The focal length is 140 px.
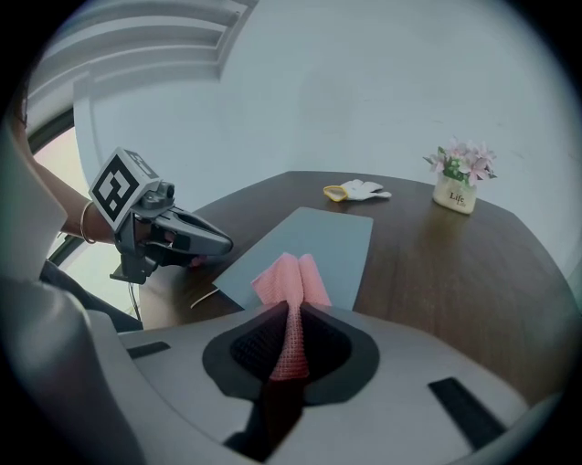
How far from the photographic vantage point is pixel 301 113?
0.595m

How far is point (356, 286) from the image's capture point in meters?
0.135

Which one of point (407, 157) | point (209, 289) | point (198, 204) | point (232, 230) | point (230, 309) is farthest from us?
point (198, 204)

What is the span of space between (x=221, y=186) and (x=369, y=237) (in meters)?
1.193

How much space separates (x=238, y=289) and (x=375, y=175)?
2.167 ft

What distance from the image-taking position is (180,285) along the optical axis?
0.175 meters

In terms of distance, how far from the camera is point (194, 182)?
89.4 centimetres

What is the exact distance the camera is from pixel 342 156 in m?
0.599

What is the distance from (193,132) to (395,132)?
1243mm

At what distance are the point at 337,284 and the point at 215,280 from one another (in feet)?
0.517

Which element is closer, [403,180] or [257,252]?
[257,252]

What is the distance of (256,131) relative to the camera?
81.1 centimetres

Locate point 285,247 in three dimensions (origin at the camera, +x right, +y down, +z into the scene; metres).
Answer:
(-0.008, 0.022, 0.203)

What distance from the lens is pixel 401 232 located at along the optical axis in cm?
20.2

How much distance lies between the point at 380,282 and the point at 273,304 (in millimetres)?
121

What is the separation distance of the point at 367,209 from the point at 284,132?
709mm

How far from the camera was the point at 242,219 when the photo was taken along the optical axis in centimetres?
33.0

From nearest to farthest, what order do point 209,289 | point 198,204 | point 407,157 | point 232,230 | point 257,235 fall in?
point 209,289 → point 257,235 → point 232,230 → point 407,157 → point 198,204

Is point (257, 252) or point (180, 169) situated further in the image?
point (180, 169)

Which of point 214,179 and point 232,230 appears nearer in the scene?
point 232,230

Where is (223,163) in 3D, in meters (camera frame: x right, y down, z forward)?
(-0.562, -0.569, 1.025)

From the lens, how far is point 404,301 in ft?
0.366

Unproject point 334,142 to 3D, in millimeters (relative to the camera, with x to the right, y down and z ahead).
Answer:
(209, -432, 585)
